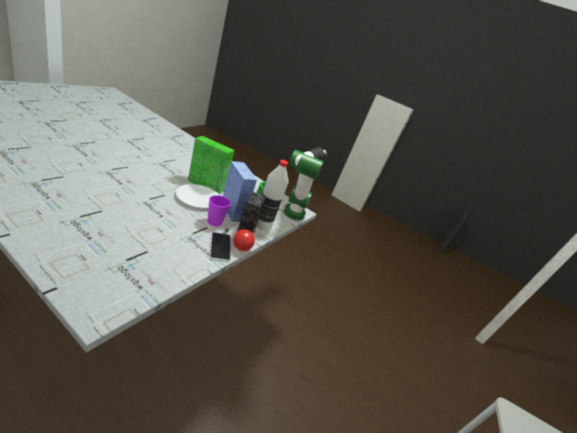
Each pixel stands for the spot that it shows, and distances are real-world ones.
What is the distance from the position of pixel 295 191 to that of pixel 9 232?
1.033m

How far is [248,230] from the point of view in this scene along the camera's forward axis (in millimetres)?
1244

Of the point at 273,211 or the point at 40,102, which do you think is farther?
the point at 40,102

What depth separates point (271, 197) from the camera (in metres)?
1.284

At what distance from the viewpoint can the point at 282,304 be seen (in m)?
2.159

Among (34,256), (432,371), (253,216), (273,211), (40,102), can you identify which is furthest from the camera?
(432,371)

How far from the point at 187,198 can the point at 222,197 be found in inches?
7.70

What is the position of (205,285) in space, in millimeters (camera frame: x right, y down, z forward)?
(-554, 462, 2078)

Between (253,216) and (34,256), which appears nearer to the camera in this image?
(34,256)

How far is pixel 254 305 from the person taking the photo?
206.9 centimetres

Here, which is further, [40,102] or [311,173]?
[40,102]

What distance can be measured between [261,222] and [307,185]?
262 millimetres

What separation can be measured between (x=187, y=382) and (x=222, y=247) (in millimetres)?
827

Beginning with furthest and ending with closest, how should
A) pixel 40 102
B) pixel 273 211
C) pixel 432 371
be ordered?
pixel 432 371
pixel 40 102
pixel 273 211

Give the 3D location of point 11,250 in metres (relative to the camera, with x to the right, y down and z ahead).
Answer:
(-0.777, 0.096, 0.871)

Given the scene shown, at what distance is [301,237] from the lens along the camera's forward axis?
116.38 inches

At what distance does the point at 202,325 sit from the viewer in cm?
181.4

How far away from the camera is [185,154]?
173.8cm

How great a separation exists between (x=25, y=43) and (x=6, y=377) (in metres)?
2.097

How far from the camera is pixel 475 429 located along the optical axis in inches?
71.68

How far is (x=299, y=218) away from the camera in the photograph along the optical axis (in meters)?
1.517

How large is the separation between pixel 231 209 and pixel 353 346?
1321 millimetres

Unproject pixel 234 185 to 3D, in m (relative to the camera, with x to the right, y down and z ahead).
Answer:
(-0.231, -0.130, 1.313)
